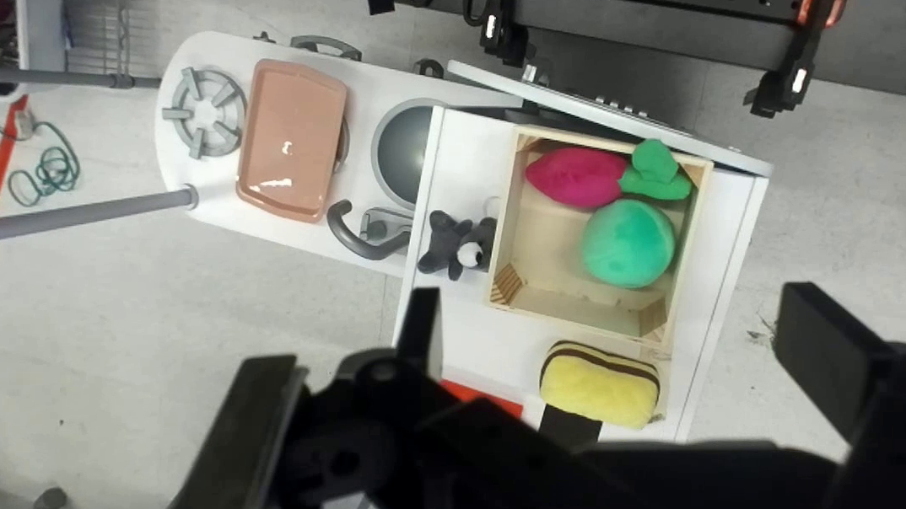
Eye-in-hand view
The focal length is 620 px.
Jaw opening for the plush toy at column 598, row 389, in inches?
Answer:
2.1in.
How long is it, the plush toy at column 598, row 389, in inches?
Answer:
3.5in.
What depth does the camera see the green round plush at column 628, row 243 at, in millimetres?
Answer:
414mm.
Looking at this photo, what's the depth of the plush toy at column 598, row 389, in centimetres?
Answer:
45.7cm.
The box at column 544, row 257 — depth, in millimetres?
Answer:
497mm.
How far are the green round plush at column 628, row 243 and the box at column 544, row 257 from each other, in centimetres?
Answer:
9.7cm.
